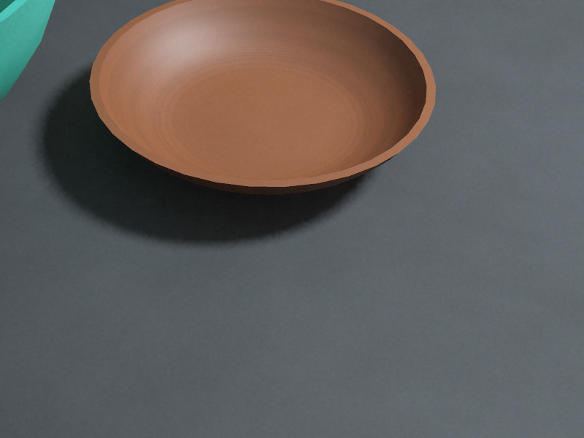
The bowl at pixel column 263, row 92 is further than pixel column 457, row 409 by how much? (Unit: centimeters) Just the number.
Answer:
9.4
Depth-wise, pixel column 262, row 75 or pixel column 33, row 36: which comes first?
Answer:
pixel column 33, row 36
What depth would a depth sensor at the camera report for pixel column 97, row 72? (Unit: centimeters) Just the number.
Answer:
32.6
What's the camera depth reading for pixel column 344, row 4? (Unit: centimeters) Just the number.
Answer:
36.6
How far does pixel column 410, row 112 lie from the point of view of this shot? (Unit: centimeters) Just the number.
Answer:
32.8
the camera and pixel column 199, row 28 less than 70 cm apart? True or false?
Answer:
True
